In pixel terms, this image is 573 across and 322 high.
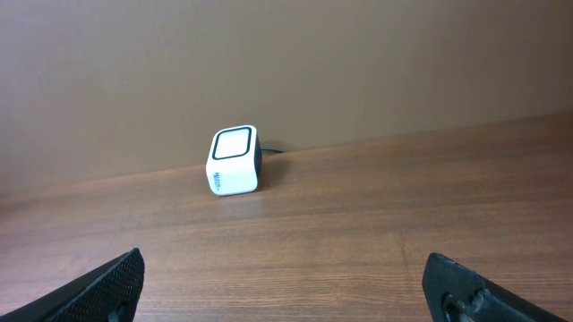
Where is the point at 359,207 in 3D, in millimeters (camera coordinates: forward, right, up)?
(415, 108, -67)

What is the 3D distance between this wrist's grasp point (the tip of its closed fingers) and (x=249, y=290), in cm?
25.6

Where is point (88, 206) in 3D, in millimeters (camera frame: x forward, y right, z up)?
(612, -416, -98)

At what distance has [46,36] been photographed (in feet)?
1.922

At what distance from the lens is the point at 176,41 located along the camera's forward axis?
562 millimetres

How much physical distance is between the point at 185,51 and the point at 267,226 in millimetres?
384

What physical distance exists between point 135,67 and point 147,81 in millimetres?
35

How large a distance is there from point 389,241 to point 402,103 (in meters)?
0.324

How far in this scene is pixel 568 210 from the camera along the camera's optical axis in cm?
32.8

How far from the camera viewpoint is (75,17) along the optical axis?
562 millimetres

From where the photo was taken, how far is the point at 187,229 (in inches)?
17.86

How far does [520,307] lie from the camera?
61mm

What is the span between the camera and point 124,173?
0.725m

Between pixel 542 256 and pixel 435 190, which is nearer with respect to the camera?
pixel 542 256

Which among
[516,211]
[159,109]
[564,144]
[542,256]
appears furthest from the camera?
[159,109]

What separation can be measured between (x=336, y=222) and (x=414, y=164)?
0.190 metres

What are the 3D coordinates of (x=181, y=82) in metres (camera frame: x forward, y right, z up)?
(0.600, -0.212, 0.160)

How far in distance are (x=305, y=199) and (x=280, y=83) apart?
9.77 inches

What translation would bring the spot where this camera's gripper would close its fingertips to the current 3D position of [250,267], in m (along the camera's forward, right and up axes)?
(0.257, -0.041, -0.096)

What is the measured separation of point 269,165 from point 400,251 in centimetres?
33.1

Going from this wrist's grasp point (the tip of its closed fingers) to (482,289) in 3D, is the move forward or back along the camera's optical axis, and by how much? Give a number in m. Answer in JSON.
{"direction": "back", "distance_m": 0.026}

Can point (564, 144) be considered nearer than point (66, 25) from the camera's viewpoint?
Yes

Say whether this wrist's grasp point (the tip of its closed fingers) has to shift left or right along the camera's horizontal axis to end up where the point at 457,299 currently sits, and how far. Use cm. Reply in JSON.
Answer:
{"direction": "right", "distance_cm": 4.7}

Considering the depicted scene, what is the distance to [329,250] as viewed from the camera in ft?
1.151

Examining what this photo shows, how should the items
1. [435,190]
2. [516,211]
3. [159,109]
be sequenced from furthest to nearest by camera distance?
1. [159,109]
2. [435,190]
3. [516,211]

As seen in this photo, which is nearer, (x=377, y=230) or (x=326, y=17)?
(x=377, y=230)

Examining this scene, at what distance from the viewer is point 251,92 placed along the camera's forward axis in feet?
1.945
